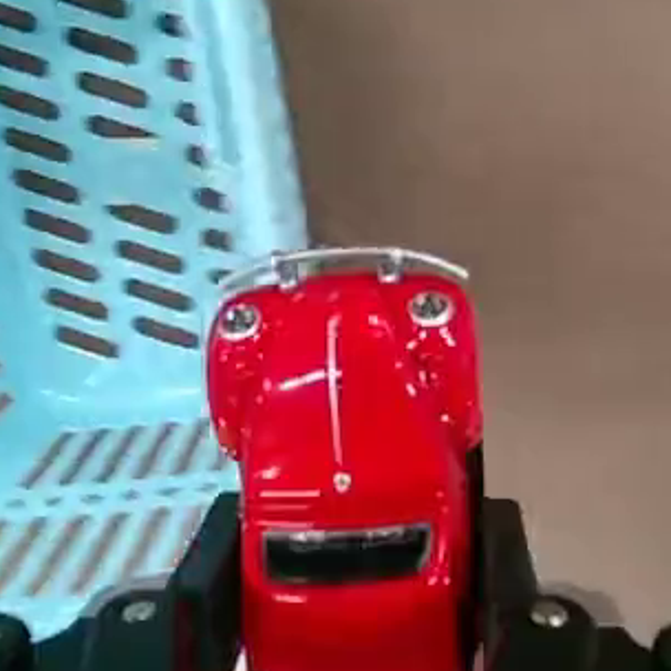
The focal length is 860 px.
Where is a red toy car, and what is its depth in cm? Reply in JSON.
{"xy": [341, 365], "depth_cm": 13.4}
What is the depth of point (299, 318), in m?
0.138
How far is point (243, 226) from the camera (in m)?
0.260
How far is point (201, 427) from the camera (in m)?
0.457
